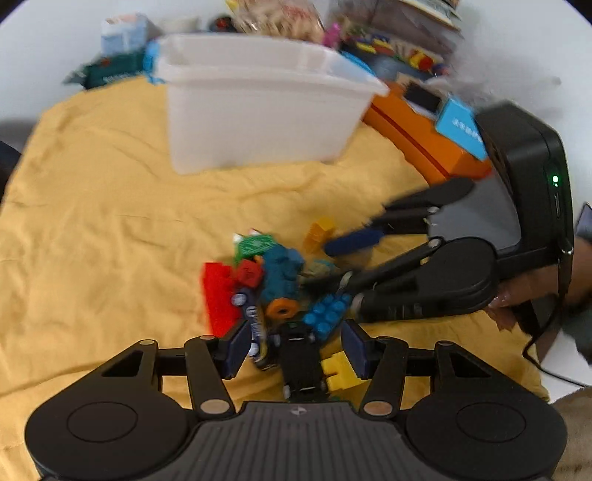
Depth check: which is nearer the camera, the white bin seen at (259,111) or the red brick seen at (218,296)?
The red brick
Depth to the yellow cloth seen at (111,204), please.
Approximately 9.2 inches
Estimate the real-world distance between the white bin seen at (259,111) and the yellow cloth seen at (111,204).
Approximately 7.2 inches
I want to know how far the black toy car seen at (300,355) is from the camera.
Approximately 7.2 inches
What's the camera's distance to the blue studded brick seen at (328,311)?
Approximately 8.3 inches
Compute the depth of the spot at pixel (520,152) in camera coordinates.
Approximately 3.2 inches
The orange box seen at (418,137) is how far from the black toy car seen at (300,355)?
Approximately 16.4 inches
